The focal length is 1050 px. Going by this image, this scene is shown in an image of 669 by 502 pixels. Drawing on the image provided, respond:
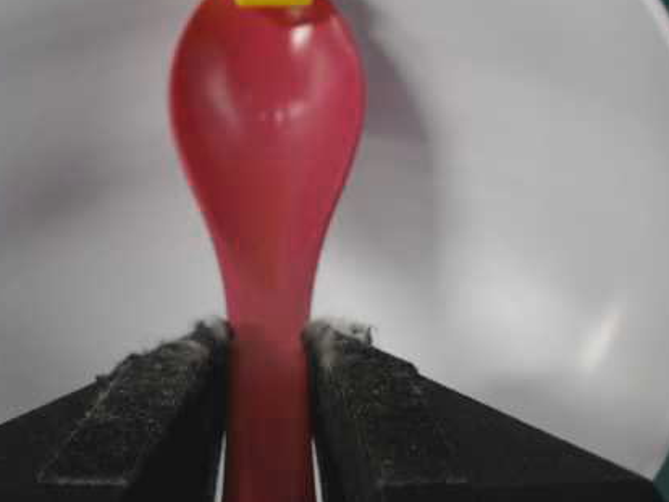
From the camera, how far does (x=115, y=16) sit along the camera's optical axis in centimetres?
21.4

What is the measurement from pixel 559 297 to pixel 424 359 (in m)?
0.036

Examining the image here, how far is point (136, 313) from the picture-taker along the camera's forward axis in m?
0.230

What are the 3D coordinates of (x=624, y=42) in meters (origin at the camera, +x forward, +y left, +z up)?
(0.186, -0.050, 0.036)

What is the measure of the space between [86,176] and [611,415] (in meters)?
0.117

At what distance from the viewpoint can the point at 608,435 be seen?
186 mm

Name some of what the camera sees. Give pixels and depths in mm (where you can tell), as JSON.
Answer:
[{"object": "spoon", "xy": [267, 176]}, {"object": "bowl", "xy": [550, 192], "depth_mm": 211}]

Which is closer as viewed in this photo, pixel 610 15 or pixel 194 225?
pixel 610 15

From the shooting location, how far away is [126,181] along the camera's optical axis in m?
0.229

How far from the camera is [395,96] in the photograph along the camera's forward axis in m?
0.228

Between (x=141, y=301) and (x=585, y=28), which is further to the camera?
(x=141, y=301)

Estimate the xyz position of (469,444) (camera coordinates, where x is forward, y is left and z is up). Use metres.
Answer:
(0.099, -0.013, -0.018)

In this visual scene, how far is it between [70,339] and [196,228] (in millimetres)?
37

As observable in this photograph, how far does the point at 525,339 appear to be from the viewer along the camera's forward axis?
21.4cm

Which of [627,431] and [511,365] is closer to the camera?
[627,431]

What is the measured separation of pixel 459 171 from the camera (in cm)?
22.8

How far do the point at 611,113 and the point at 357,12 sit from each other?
0.056m

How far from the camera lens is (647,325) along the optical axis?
0.186 meters
